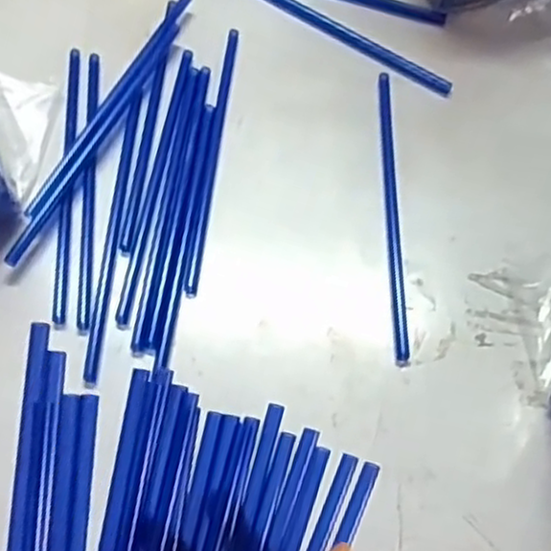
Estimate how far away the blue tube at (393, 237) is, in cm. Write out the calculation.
Endpoints: (380, 74), (402, 366)
True span ≈ 20.9 cm
Apparent span = sqrt((402 - 380)^2 + (366 - 74)^2) = 293 px
Focal length ≈ 710 px
Distance from the camera = focal length * true span / apparent span = 710 * 20.9 / 293 = 50.6 cm
